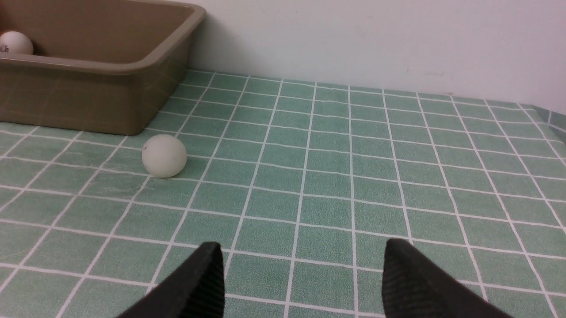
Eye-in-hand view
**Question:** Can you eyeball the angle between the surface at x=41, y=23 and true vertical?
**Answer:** 5 degrees

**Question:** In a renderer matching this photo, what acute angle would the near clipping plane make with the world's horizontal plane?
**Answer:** 55 degrees

